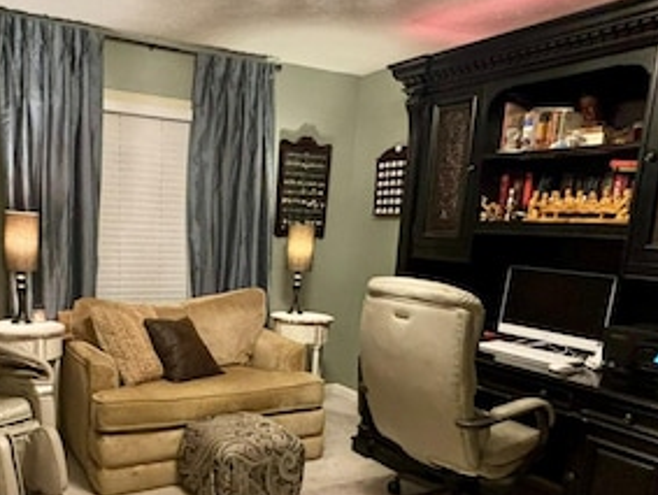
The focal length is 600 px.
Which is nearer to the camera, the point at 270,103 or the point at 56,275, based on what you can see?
the point at 56,275

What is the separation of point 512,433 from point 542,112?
147 centimetres

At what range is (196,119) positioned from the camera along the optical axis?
384 centimetres

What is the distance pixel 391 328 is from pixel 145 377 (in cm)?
140

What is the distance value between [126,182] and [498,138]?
2.11 meters

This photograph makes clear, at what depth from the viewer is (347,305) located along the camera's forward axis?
4542 millimetres

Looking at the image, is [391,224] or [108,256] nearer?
[108,256]

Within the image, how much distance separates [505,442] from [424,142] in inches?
65.3

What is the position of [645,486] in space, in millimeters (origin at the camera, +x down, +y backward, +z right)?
(894, -2351, 1119)

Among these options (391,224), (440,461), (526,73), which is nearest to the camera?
(440,461)

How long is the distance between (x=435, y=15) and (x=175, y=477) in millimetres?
2672

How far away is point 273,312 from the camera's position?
4290 millimetres

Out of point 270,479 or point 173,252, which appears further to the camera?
point 173,252

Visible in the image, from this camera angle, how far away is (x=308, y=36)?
364cm

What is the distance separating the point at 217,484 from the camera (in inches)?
97.9

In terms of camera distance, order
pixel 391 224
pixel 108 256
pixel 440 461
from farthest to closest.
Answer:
pixel 391 224 > pixel 108 256 > pixel 440 461

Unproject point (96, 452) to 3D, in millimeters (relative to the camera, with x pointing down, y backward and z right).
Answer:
(980, -2613, -1118)

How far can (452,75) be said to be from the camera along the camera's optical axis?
131 inches

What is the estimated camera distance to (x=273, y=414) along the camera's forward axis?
3.19 metres

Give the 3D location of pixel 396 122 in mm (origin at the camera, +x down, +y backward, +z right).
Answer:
(-804, -4345, 389)

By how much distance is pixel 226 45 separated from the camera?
3.84m

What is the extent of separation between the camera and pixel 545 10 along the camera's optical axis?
11.2 feet

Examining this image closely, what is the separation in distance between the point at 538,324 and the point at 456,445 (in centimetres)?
106
